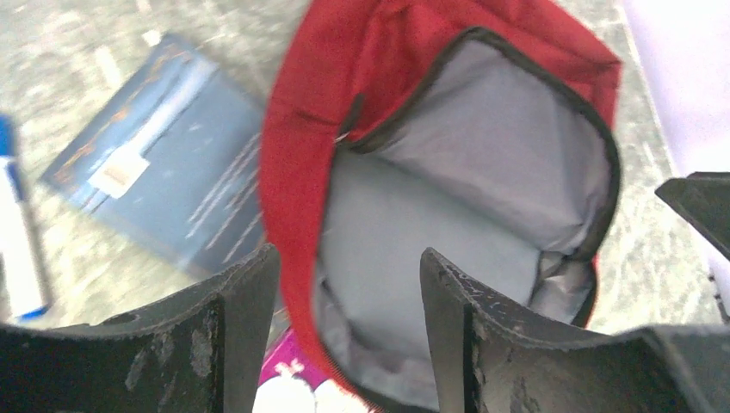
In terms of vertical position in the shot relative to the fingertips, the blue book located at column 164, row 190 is further up.
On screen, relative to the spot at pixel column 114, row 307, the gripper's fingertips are higher.
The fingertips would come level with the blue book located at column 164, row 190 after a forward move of 11 cm.
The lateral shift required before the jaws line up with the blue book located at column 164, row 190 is 15 cm to the left.
